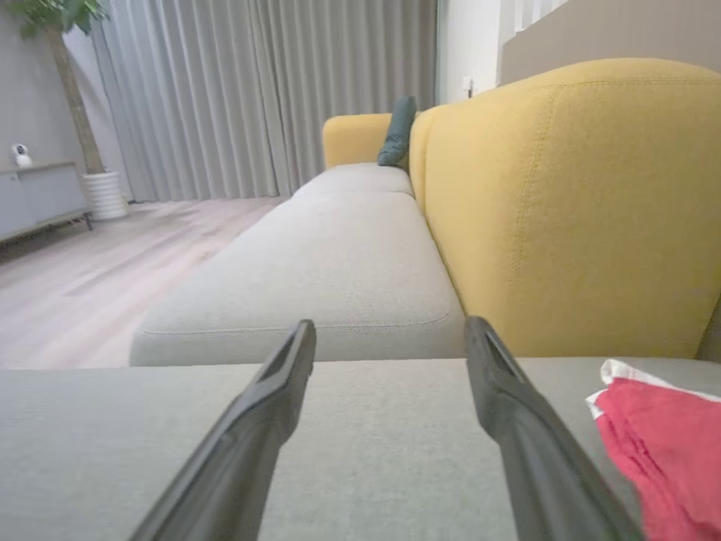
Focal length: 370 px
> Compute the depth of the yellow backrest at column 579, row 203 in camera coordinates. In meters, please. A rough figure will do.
Around 0.42 m.
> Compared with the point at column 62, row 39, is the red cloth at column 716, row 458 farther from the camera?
no
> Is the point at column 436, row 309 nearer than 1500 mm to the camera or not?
yes
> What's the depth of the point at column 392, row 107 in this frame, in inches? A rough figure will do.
The depth is 140 in.
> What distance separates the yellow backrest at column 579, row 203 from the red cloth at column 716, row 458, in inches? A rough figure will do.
approx 12 in
